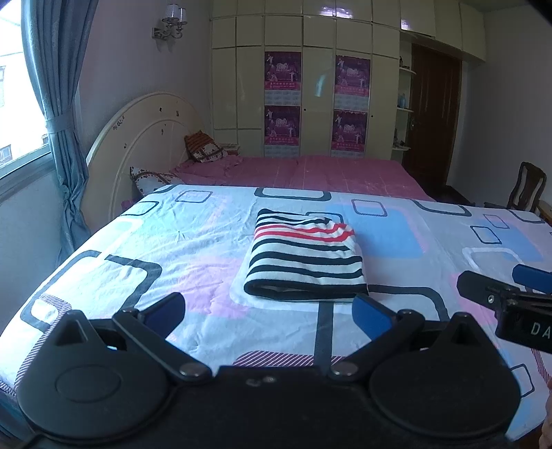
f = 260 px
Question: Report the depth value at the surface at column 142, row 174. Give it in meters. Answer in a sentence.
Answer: The distance from the camera to the surface at column 142, row 174 is 1.34m.

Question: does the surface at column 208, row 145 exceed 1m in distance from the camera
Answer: yep

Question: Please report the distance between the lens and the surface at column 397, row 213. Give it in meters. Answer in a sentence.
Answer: The camera is separated from the surface at column 397, row 213 by 0.76m.

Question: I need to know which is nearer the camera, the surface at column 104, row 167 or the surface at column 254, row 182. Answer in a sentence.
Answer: When the surface at column 104, row 167 and the surface at column 254, row 182 are compared by distance to the camera, the closer is the surface at column 104, row 167.

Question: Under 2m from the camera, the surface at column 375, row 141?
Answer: nope

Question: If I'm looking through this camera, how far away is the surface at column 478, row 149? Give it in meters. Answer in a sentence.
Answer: Relative to the camera, the surface at column 478, row 149 sits at a depth of 2.37m.

